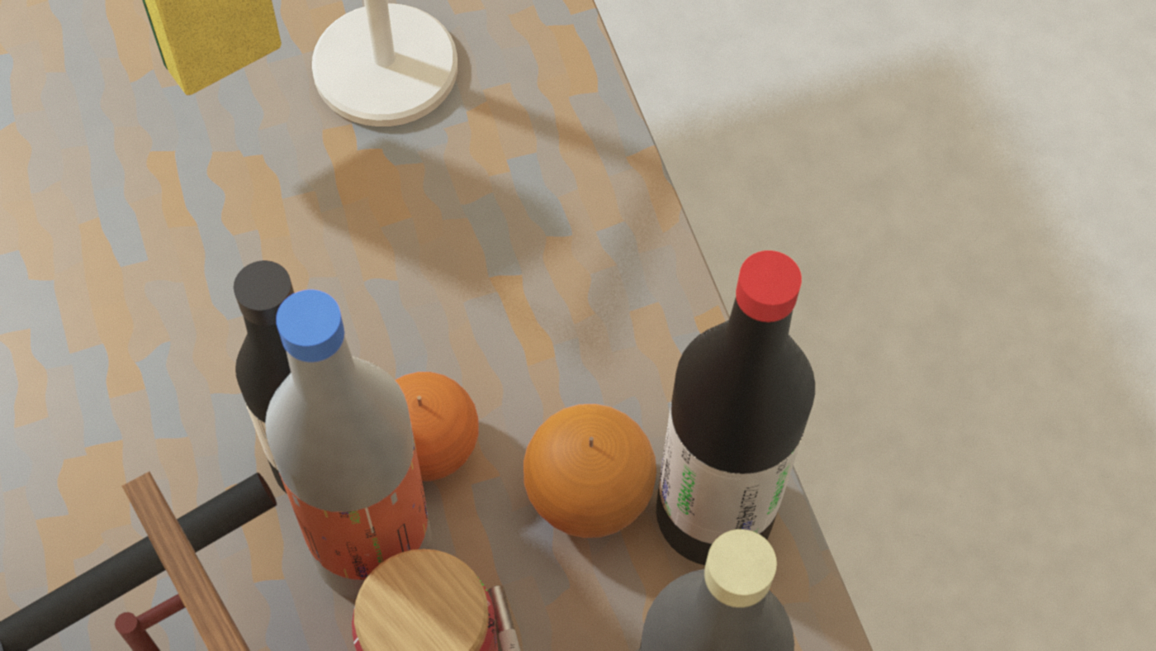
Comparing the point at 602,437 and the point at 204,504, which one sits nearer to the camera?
the point at 204,504

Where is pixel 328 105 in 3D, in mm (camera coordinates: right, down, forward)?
(-182, -160, 1180)

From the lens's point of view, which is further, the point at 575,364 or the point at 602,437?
the point at 575,364

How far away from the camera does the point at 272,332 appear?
34.03 inches

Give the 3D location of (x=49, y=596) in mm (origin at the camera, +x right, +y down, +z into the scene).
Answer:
(-295, 151, 904)

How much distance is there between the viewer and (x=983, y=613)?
1.841 meters

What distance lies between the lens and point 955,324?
2.017 metres

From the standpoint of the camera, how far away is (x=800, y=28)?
2232 mm

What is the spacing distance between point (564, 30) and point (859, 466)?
87.6 centimetres

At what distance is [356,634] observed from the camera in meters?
0.914

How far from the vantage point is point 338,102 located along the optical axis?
1169 mm

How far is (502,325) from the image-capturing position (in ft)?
3.611

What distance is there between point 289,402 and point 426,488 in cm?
23.6

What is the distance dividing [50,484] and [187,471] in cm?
8.7

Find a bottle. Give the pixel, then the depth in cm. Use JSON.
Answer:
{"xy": [343, 449], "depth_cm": 82.9}

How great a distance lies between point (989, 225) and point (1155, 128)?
0.285 metres

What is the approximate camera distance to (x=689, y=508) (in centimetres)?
95.5
